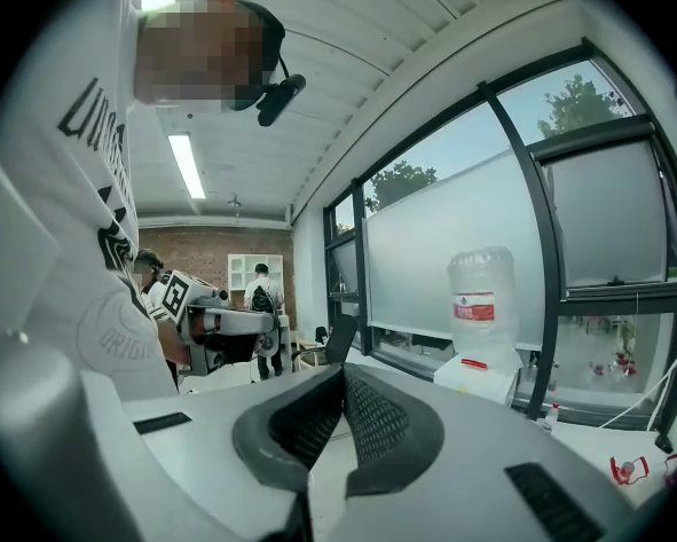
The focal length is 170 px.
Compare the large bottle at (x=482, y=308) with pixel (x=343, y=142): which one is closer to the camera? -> the large bottle at (x=482, y=308)
